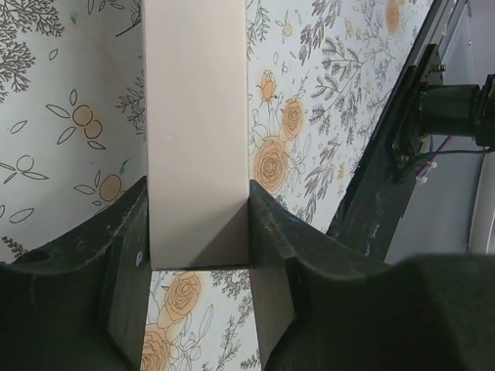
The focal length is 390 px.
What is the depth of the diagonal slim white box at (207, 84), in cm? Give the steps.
True size ~ 3.1 cm
Endpoints: (146, 86), (246, 84)
Size in pixels = sqrt((246 - 146)**2 + (86 - 84)**2) = 100 px
Depth = focal length * true size / size in pixels = 390 * 3.1 / 100 = 12.1 cm
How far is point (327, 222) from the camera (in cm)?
33.6
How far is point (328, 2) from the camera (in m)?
0.31
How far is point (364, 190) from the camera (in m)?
0.39
